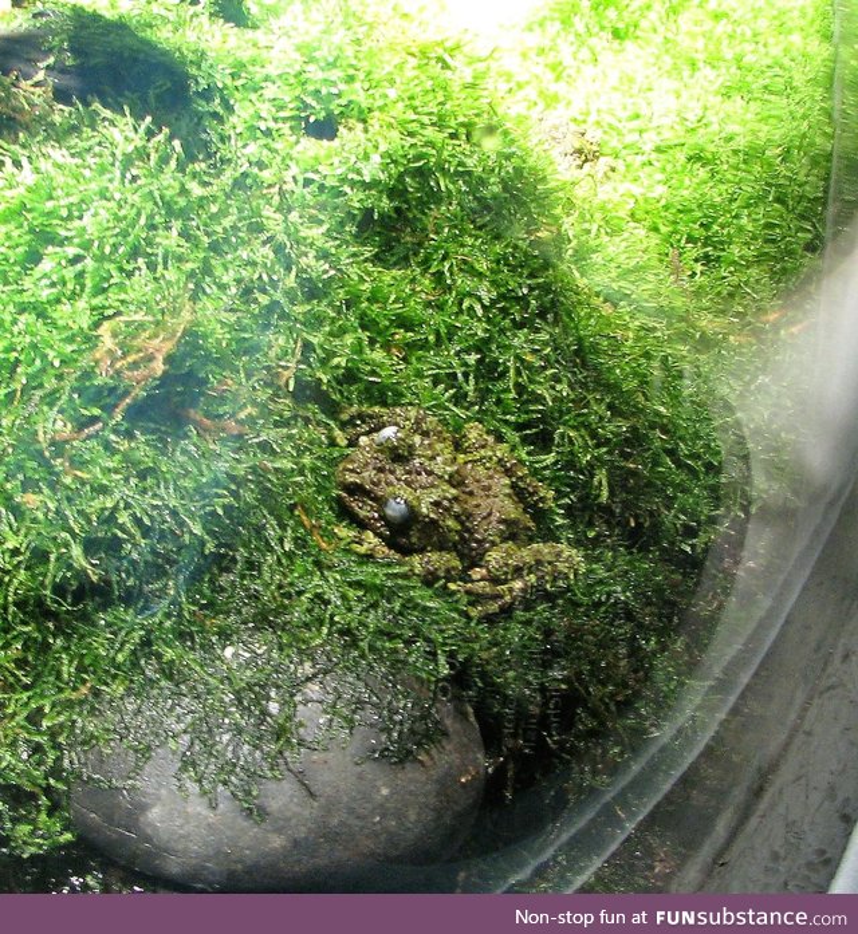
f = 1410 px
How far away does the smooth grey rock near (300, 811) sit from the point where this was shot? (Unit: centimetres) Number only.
36
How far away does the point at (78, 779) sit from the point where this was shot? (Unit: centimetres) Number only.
37
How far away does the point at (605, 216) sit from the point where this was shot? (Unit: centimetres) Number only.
45
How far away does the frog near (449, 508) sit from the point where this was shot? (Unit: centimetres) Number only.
39
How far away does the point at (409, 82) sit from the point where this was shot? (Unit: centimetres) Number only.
43
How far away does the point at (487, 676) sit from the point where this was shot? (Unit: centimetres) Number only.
38
